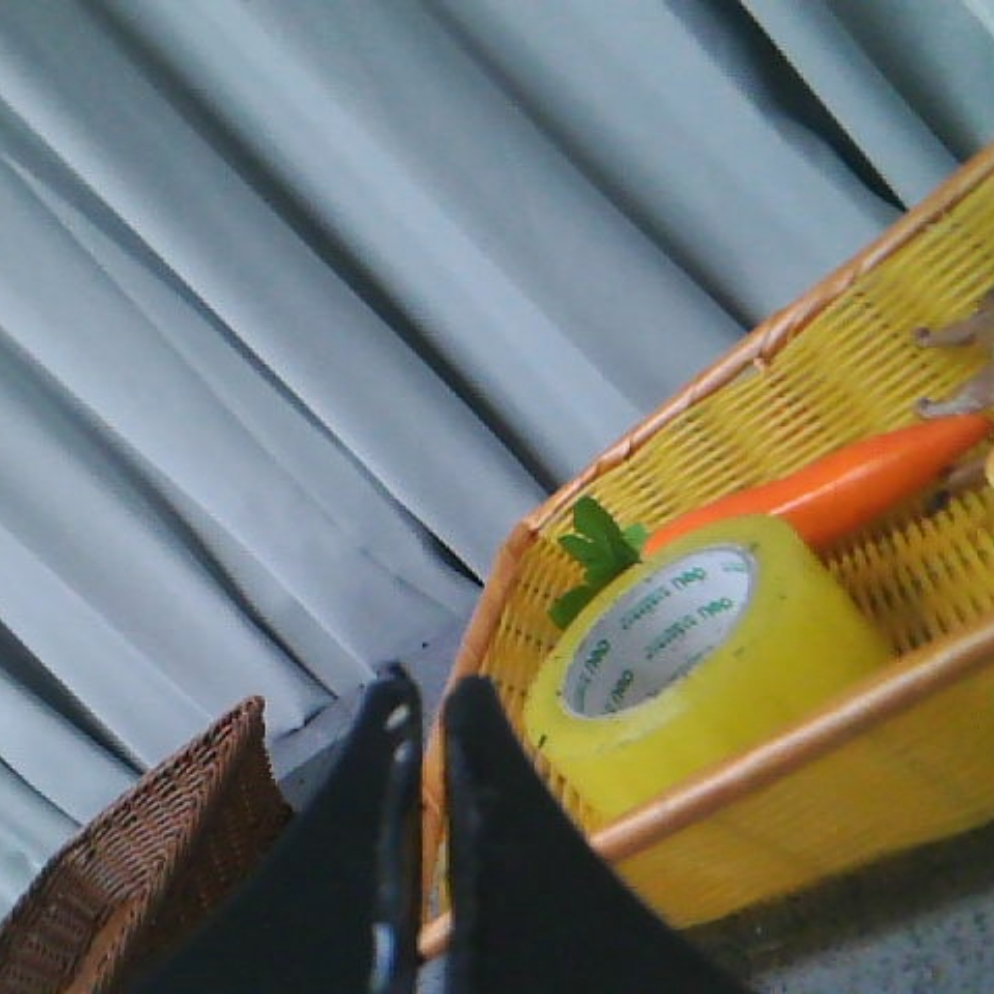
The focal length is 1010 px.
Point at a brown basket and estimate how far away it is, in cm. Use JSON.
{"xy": [81, 930], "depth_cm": 70.8}
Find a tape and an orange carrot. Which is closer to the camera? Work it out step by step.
Tape: at (744, 626), depth ~ 29.8 cm
Orange carrot: at (864, 477), depth ~ 36.7 cm
Compare the depths: 29.8 < 36.7
Closer to the camera: tape
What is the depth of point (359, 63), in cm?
57.1
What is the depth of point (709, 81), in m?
0.553
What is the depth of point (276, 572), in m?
0.712
